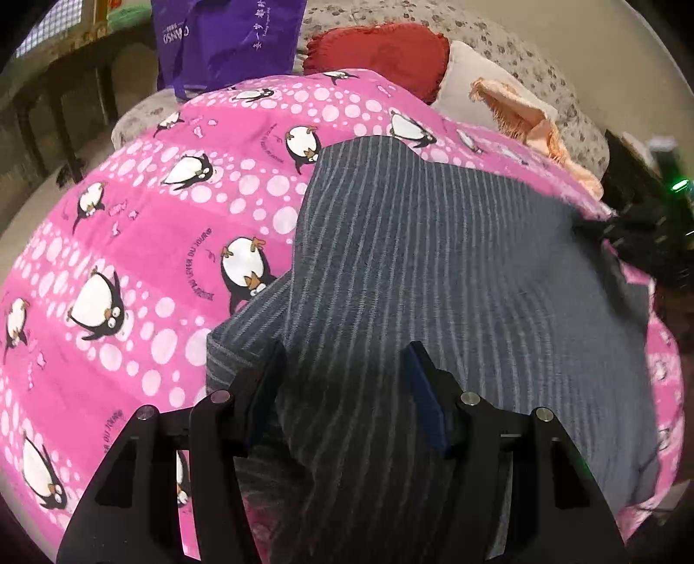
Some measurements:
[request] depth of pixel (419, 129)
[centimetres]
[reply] Roughly 23.0cm
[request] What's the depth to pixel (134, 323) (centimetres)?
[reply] Roughly 12.4cm
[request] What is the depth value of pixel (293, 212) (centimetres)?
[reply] Roughly 18.9cm
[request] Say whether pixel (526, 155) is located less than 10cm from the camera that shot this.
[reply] No
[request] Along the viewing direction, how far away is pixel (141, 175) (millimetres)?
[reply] Roughly 178mm
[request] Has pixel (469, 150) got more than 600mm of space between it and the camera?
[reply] No
